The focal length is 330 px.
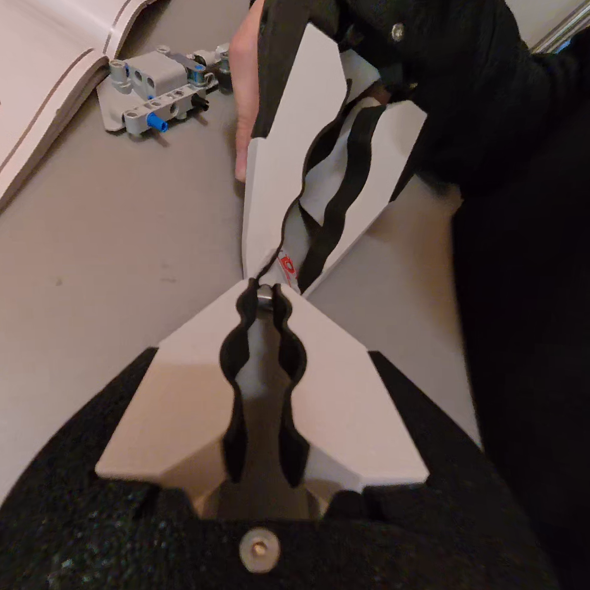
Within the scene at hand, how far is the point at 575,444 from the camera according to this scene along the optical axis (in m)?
0.184

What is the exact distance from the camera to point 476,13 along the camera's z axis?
15.5 cm

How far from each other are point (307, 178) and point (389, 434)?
0.539 feet

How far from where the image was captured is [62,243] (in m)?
0.127

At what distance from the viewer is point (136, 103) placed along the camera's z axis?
0.169m

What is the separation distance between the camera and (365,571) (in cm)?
4.6

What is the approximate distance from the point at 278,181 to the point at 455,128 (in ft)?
0.616

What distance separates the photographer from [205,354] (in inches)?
3.58

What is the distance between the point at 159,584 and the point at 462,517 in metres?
0.050

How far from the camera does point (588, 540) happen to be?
0.564ft

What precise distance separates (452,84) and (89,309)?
0.185 meters

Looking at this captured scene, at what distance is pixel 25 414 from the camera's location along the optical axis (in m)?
0.100

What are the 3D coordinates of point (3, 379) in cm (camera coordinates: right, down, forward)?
(-9.8, 2.9, 10.1)

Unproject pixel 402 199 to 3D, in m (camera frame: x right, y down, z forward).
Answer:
(0.081, -0.073, 0.278)

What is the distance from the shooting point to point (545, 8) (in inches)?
128.37

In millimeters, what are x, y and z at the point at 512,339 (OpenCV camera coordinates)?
(135, 30, 224)

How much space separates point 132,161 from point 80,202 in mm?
35
